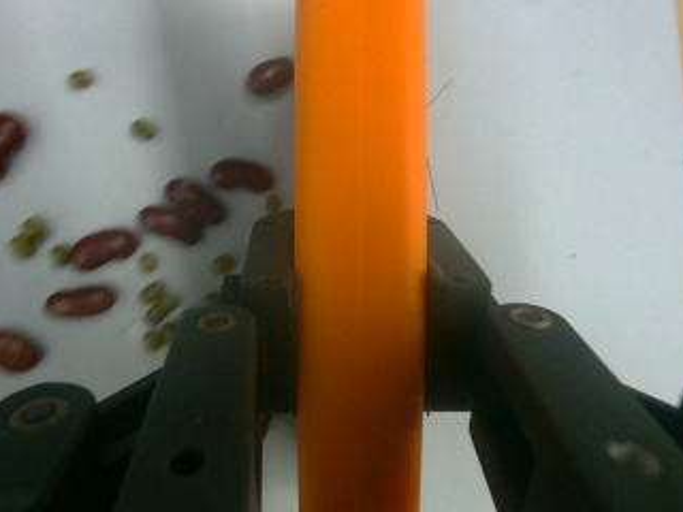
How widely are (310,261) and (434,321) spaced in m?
0.020

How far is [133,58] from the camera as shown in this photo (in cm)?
11.2

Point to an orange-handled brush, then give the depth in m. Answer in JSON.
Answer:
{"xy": [361, 161], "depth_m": 0.065}

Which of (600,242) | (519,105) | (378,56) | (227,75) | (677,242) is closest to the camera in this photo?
(378,56)

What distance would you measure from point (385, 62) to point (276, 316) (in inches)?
1.53

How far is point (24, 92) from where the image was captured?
0.101m

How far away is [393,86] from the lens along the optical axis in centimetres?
6.5

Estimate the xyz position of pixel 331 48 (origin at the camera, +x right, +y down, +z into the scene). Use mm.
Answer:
(-1, -29, 65)

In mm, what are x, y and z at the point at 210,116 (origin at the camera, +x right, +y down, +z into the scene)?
(-35, -37, 122)

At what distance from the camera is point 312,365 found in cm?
6.8

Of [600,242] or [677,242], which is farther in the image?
[677,242]

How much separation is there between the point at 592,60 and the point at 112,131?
0.627 feet

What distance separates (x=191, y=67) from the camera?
0.119 meters

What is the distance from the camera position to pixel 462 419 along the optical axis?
6.70 inches

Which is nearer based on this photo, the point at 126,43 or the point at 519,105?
the point at 126,43

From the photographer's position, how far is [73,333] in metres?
0.107

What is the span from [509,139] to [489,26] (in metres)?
0.041

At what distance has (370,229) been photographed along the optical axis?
66 mm
